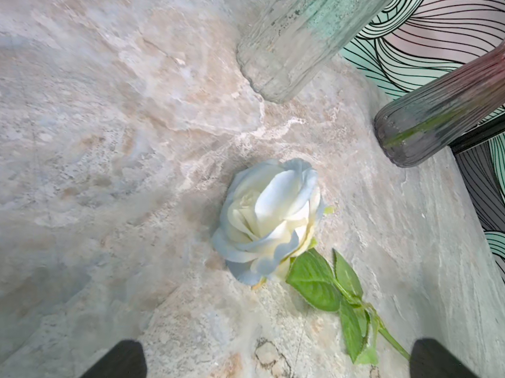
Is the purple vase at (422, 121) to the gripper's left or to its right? Pretty sure it's right.
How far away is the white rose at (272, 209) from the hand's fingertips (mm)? Close to 94 mm.
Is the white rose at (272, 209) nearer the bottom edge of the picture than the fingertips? No.
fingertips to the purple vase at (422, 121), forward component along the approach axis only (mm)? It's 357 mm.
